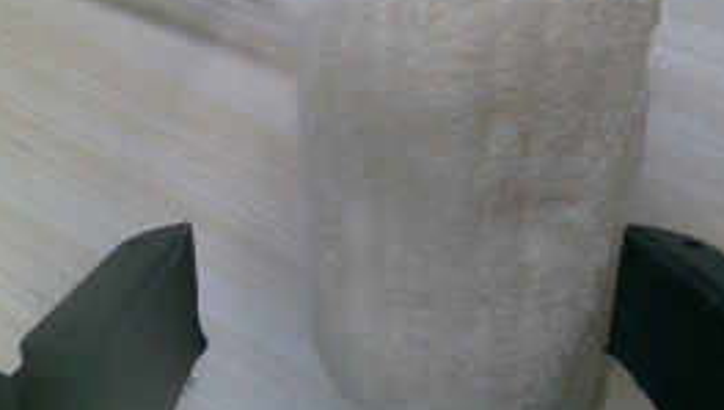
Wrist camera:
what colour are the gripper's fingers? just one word black
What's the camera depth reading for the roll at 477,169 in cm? Approx. 10.2 centimetres
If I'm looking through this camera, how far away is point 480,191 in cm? Approx. 10.4 centimetres
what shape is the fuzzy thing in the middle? it's a long, rounded shape, a bit like a cylinder.
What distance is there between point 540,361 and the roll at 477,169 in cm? Approx. 3.6 centimetres
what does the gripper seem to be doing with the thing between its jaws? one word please grasping
